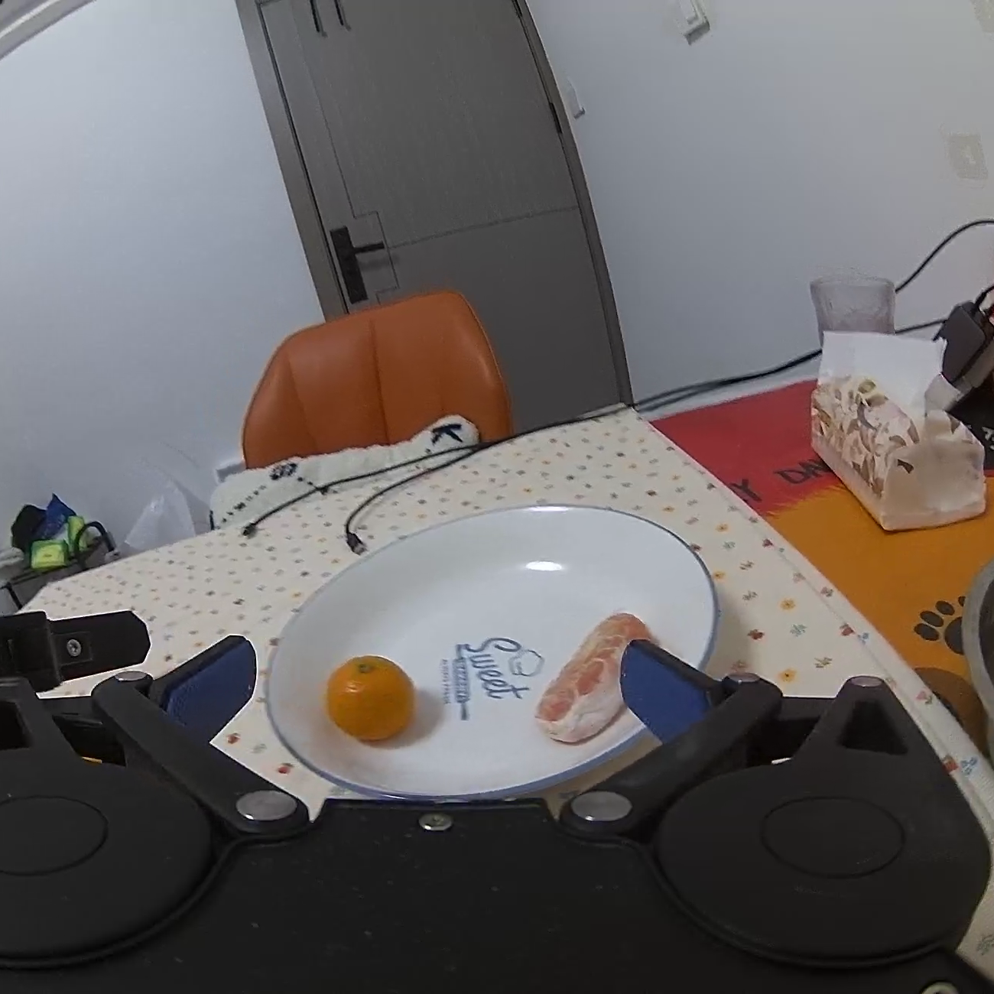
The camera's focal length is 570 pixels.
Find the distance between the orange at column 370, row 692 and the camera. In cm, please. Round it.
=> around 23 centimeters
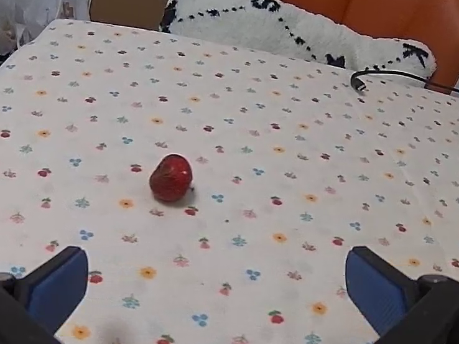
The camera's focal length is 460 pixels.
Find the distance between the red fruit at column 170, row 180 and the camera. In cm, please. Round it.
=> around 25 centimeters
